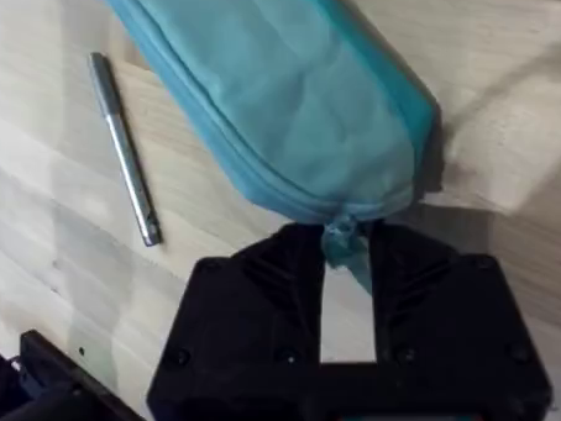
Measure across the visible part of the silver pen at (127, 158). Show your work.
Real size ≈ 14.0 cm
Opposite edges: (95, 54), (154, 245)
Apparent size = √((154 - 95)² + (245 - 54)²) = 200 px
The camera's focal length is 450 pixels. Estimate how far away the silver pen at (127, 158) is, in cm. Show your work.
Distance from the camera = focal length · real size / apparent size = 450 · 14.0 / 200 = 31.5 cm
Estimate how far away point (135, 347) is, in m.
0.371
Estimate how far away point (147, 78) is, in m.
0.306
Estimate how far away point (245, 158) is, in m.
0.168
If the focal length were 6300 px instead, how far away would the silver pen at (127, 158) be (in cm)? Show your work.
Distance from the camera = focal length · real size / apparent size = 6300 · 14.0 / 200 = 441.0 cm
